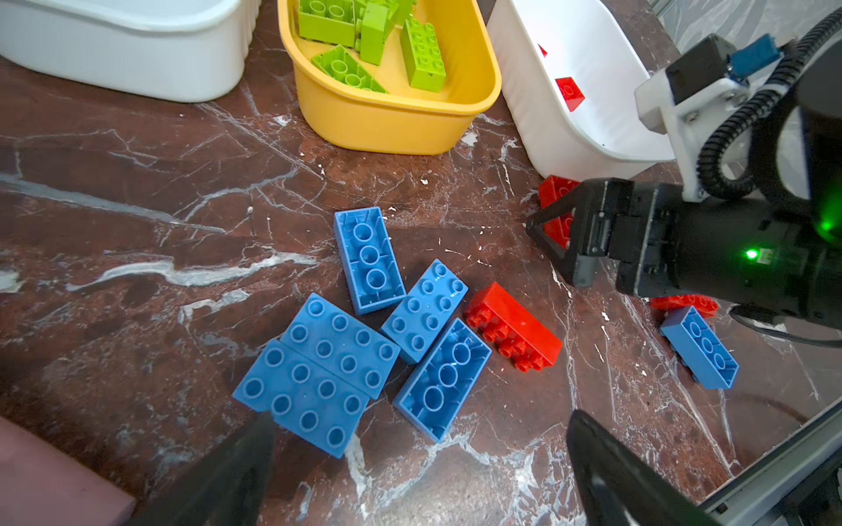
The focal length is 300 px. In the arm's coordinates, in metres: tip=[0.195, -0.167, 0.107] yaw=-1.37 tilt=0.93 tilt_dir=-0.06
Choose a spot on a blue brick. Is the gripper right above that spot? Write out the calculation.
Blue brick: pixel (437, 388)
Spot straight below the gripper: (362, 419)
Error right in the picture ≈ 0.040 m
Error up in the picture ≈ 0.016 m
Picture right, in the arm's axes = (cos(yaw), sin(yaw)) = (cos(-1.37), sin(-1.37)) = (0.199, -0.980)
Picture up, in the arm's axes = (-sin(yaw), cos(yaw)) = (0.980, 0.199)
Move = error right · picture right + error up · picture up = 0.040 · (0.199, -0.980) + 0.016 · (0.980, 0.199) = (0.024, -0.036) m
Target = tip + move = (0.195, -0.167) + (0.024, -0.036) = (0.219, -0.203) m
Distance to move = √(0.024² + (-0.036)²) = 0.043 m
Lined up (within 0.02 m)? 0.043 ≥ 0.02, so no
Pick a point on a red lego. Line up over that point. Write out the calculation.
Red lego: pixel (495, 314)
Spot straight below the gripper: (362, 419)
Error right in the picture ≈ 0.080 m
Error up in the picture ≈ 0.059 m
Picture right, in the arm's axes = (cos(yaw), sin(yaw)) = (cos(-1.37), sin(-1.37)) = (0.199, -0.980)
Picture up, in the arm's axes = (-sin(yaw), cos(yaw)) = (0.980, 0.199)
Move = error right · picture right + error up · picture up = 0.080 · (0.199, -0.980) + 0.059 · (0.980, 0.199) = (0.074, -0.067) m
Target = tip + move = (0.195, -0.167) + (0.074, -0.067) = (0.269, -0.234) m
Distance to move = √(0.074² + (-0.067)²) = 0.100 m
Lined up before moving (within 0.02 m)? 0.100 ≥ 0.02, so no
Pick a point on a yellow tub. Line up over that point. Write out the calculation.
Yellow tub: pixel (413, 121)
Spot straight below the gripper: (362, 419)
Error right in the picture ≈ 0.015 m
Error up in the picture ≈ 0.185 m
Picture right, in the arm's axes = (cos(yaw), sin(yaw)) = (cos(-1.37), sin(-1.37)) = (0.199, -0.980)
Picture up, in the arm's axes = (-sin(yaw), cos(yaw)) = (0.980, 0.199)
Move = error right · picture right + error up · picture up = 0.015 · (0.199, -0.980) + 0.185 · (0.980, 0.199) = (0.184, 0.022) m
Target = tip + move = (0.195, -0.167) + (0.184, 0.022) = (0.379, -0.145) m
Distance to move = √(0.184² + 0.022²) = 0.185 m
Lined up before moving (within 0.02 m)? 0.185 ≥ 0.02, so no
